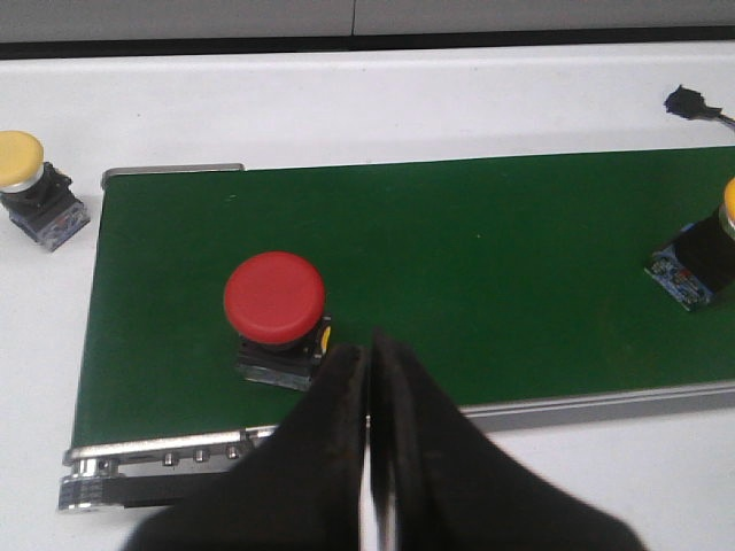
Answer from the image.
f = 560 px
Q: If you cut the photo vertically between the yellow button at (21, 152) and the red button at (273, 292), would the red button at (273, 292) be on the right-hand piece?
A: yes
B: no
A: A: yes
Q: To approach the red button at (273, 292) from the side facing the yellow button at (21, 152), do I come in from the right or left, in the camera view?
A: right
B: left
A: B: left
